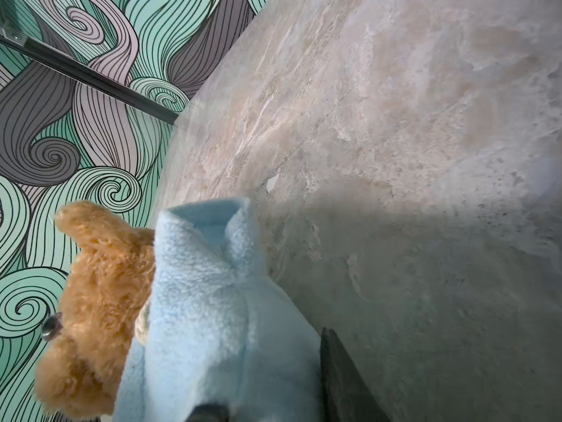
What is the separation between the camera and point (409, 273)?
0.388 feet

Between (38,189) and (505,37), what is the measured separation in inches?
32.42

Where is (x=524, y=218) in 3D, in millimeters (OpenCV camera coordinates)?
(95, 3, 91)

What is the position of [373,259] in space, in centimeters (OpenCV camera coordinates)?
(5.3, 2.6, 13.5)

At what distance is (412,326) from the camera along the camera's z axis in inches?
4.40

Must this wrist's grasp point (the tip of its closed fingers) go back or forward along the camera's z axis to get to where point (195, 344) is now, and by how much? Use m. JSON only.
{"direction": "back", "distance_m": 0.017}

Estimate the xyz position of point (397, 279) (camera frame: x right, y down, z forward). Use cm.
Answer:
(6.0, 3.3, 12.2)

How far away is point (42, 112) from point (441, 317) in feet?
2.829

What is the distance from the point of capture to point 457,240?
10.6 centimetres

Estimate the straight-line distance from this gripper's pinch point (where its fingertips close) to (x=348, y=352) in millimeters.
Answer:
58

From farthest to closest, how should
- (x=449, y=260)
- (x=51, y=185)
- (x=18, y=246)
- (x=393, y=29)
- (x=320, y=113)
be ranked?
(x=51, y=185) > (x=18, y=246) > (x=320, y=113) > (x=393, y=29) > (x=449, y=260)

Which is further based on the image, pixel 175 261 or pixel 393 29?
pixel 393 29

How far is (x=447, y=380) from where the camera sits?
0.097 metres

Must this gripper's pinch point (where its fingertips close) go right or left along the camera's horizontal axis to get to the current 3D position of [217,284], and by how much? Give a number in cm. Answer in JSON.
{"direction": "left", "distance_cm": 2.4}

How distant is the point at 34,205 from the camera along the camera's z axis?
564 millimetres

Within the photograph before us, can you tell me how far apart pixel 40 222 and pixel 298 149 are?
0.686 m

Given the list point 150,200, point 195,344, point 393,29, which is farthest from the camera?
point 150,200

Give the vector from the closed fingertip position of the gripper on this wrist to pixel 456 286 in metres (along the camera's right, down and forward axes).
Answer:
(0.076, -0.018, 0.007)

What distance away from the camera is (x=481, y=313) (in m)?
0.094

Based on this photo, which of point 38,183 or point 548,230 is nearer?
point 548,230

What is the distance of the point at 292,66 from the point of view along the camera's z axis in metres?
0.261

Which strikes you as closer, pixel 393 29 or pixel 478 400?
pixel 478 400

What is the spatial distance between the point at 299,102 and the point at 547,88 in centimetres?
17.3

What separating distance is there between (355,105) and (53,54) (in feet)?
2.671

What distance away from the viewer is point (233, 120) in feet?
1.171

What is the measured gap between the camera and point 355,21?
197mm

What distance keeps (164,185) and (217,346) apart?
61.8 centimetres
